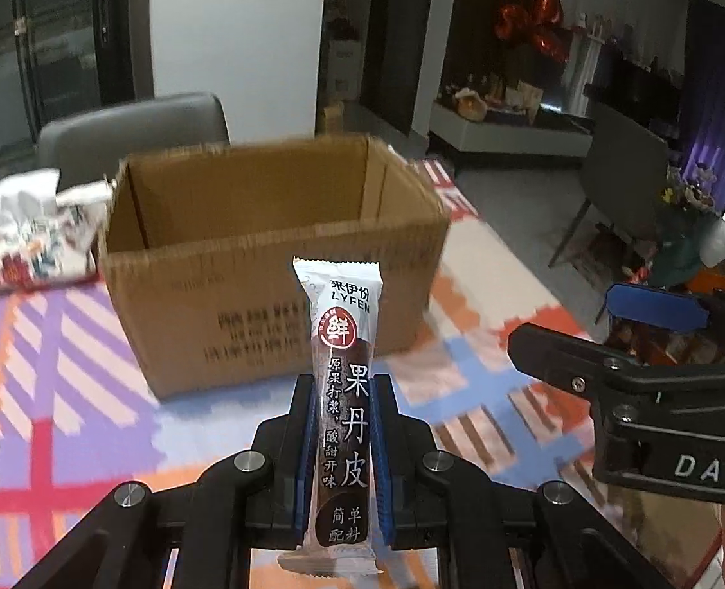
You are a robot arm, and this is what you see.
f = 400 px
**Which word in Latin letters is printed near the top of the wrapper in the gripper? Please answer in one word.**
LYFEN

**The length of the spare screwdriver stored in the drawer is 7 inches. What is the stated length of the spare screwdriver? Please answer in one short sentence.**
The spare screwdriver is 7 inches long.

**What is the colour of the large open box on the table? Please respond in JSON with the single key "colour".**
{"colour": "brown"}

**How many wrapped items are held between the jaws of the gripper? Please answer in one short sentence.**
One wrapped item is held between the jaws.

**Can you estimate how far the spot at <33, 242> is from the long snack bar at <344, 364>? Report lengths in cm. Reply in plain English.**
Estimated: 43.9 cm.

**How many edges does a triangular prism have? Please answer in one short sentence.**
A triangular prism has nine edges.

